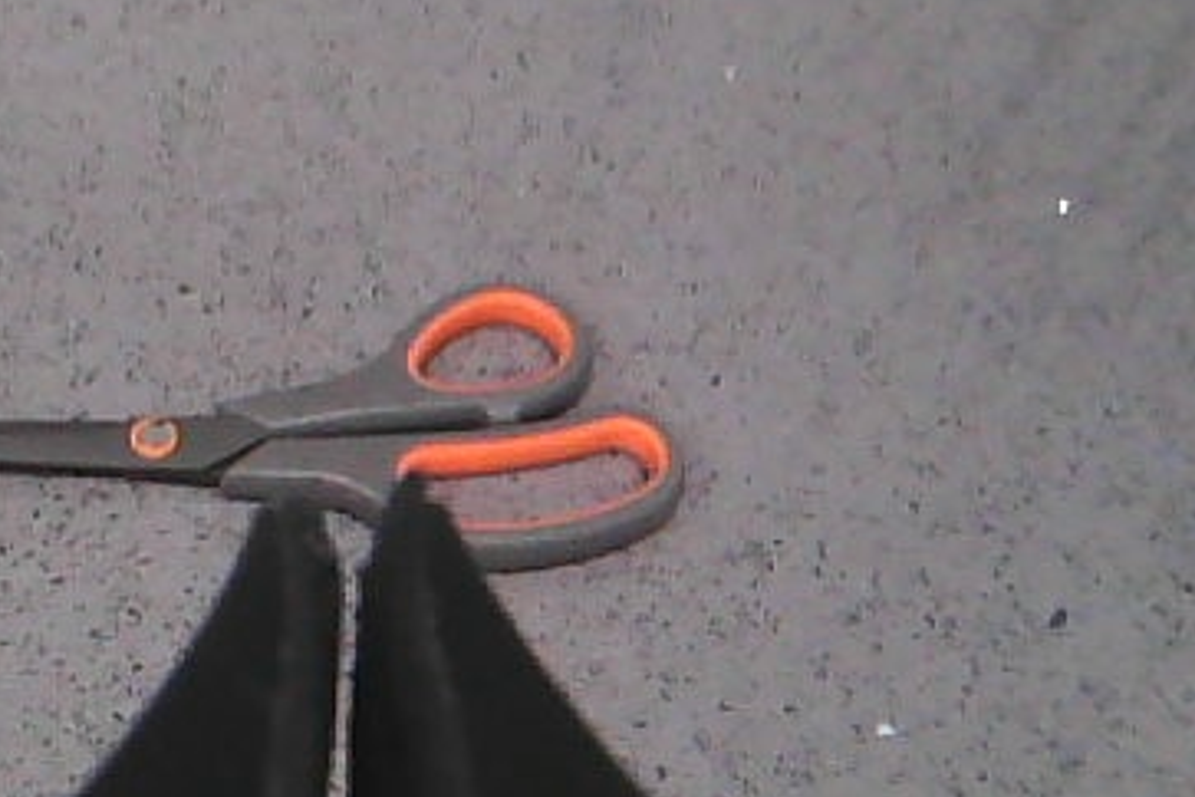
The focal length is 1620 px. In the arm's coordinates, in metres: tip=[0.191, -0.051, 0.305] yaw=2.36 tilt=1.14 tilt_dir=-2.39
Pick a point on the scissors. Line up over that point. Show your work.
Scissors: pixel (337, 439)
Going straight down, the gripper lands: below the image
Offset right in the image ≈ 0.020 m
Offset up in the image ≈ 0.154 m
Image right, in the arm's axes = (cos(yaw), sin(yaw)) = (cos(2.36), sin(2.36)) = (-0.710, 0.704)
Image up, in the arm's axes = (-sin(yaw), cos(yaw)) = (-0.704, -0.710)
Move = offset right × image right + offset up × image up = 0.020 × (-0.710, 0.704) + 0.154 × (-0.704, -0.710) = (-0.123, -0.095) m
Target = tip + move = (0.191, -0.051) + (-0.123, -0.095) = (0.068, -0.146) m
Length of the move = √((-0.123)² + (-0.095)²) = 0.155 m
Already lined up (within 0.02 m)? 0.155 ≥ 0.02, so no
